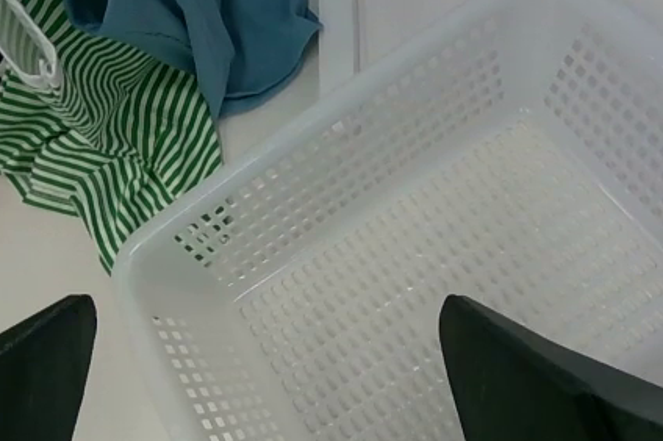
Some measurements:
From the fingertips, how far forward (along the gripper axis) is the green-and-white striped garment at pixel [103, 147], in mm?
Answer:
260mm
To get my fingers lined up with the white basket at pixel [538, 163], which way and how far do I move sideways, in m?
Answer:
right 0.194m
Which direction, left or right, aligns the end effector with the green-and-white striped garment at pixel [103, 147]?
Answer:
left
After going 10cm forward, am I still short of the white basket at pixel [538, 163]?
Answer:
yes
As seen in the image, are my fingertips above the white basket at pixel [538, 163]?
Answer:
no
